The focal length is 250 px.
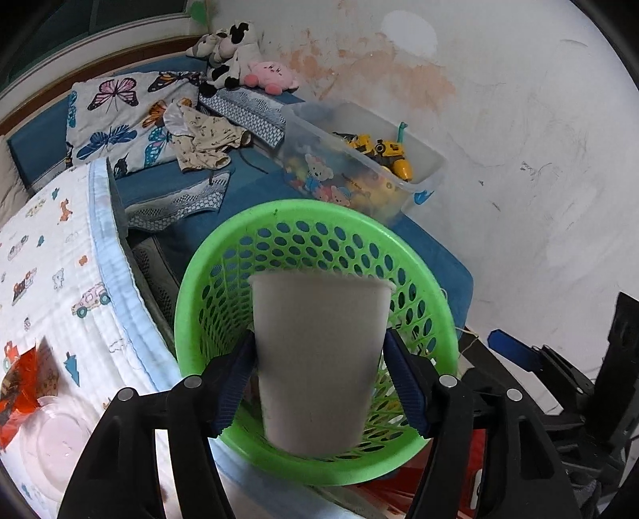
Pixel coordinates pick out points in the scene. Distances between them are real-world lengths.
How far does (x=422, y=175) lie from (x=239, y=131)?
2.157 ft

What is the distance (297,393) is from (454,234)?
0.820 metres

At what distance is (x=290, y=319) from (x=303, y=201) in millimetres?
189

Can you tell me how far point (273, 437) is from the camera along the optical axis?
8.9cm

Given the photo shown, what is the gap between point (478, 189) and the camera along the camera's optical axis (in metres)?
0.603

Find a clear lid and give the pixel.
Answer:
(52, 443)

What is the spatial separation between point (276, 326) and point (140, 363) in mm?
137

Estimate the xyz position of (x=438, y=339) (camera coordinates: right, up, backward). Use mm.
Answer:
(132, -75, -240)

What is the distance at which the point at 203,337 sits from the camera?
0.176m

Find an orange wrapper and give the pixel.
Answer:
(22, 379)

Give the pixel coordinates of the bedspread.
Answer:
(52, 256)

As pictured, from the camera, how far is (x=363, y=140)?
56.1cm

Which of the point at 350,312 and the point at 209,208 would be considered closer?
the point at 350,312

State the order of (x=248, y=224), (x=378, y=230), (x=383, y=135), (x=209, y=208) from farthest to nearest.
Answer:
(x=383, y=135) > (x=209, y=208) > (x=378, y=230) > (x=248, y=224)

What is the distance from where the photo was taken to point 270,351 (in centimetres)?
9.7

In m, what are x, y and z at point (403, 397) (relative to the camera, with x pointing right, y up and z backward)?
(0.033, -0.048, -0.081)

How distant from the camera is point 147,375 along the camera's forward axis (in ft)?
0.458

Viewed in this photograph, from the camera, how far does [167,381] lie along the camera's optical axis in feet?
0.466

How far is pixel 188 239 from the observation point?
1.807 ft

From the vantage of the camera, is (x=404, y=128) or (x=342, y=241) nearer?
(x=342, y=241)
